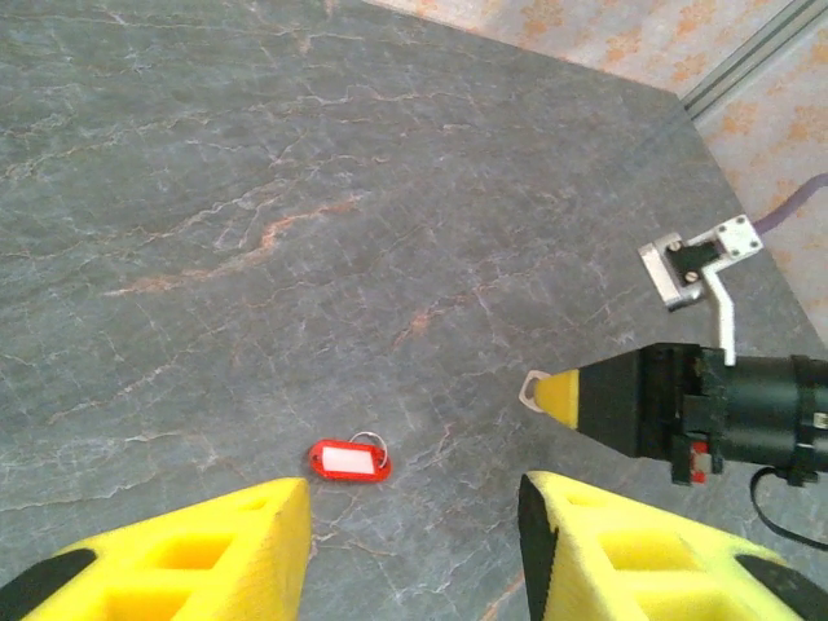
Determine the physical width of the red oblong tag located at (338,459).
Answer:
2.1 cm
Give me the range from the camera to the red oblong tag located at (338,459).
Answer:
27.5 cm
